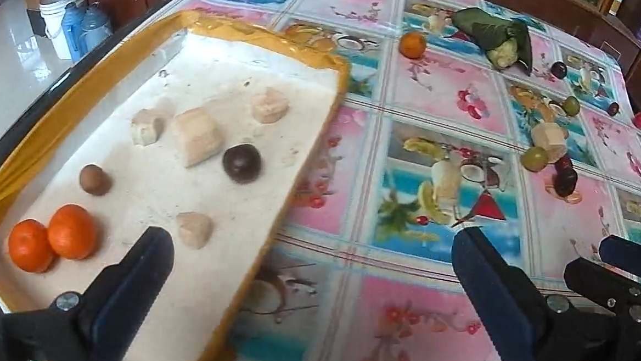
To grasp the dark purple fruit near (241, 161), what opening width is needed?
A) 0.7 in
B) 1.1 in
B) 1.1 in

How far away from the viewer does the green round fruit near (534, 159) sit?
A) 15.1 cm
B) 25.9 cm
B) 25.9 cm

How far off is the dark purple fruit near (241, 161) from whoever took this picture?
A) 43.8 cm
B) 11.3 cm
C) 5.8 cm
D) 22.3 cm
D) 22.3 cm

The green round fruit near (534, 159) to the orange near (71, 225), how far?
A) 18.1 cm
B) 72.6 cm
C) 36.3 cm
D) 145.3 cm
C) 36.3 cm

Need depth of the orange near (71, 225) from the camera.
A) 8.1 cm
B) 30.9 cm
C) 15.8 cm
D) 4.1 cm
C) 15.8 cm

